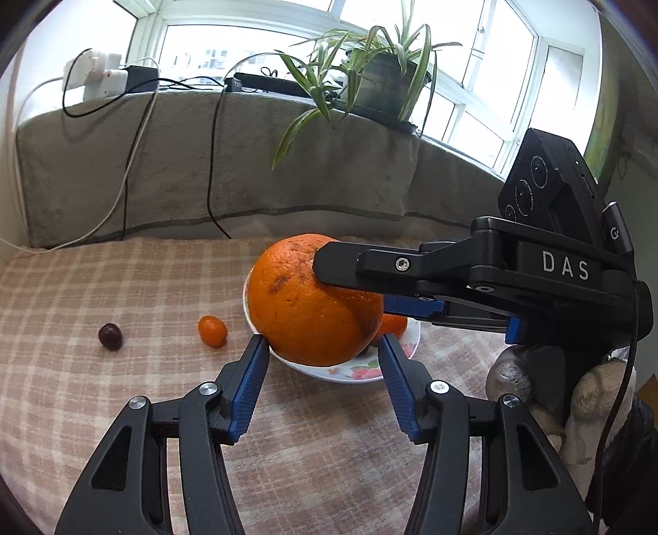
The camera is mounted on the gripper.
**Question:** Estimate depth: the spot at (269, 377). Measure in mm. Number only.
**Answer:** 196

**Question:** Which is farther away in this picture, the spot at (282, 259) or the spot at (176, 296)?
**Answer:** spot at (176, 296)

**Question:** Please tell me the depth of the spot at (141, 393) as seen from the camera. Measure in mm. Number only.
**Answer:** 145

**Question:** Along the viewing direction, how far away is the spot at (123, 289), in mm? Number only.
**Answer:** 212

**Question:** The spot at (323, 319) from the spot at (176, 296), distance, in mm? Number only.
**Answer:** 200

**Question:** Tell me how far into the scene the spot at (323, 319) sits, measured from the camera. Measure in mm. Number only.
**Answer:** 103

